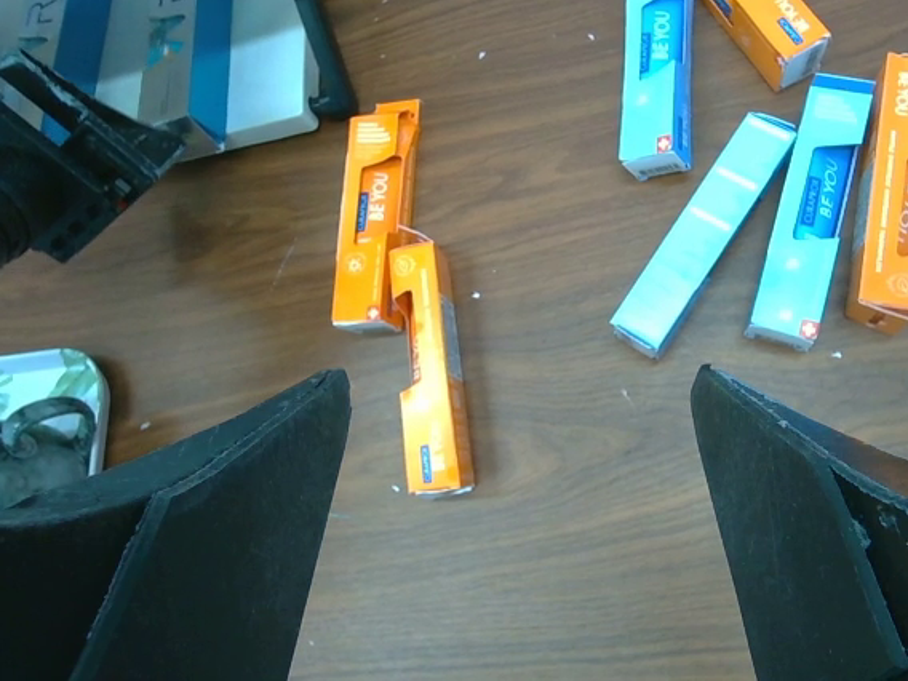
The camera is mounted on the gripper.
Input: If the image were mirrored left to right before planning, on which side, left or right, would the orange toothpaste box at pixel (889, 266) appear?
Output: left
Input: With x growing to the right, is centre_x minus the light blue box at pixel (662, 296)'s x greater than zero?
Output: no
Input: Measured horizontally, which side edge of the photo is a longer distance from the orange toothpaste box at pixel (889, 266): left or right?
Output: left
